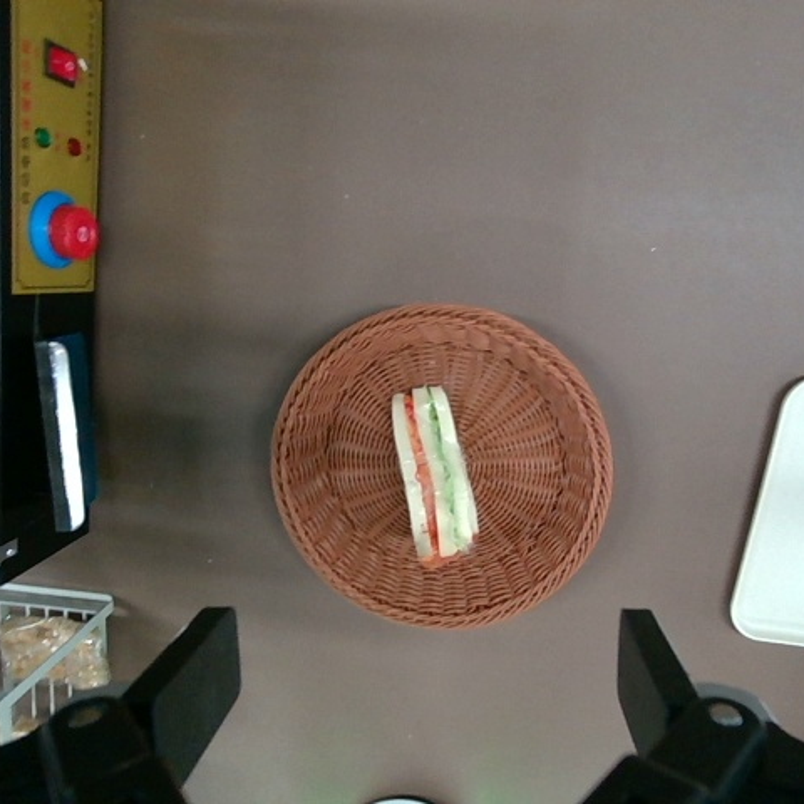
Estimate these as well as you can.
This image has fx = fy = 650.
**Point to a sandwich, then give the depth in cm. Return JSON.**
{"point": [431, 474], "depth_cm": 52.2}

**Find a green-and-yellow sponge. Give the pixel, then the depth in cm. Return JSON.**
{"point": null, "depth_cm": null}

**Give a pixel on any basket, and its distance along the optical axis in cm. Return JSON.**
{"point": [319, 505], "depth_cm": 59.9}

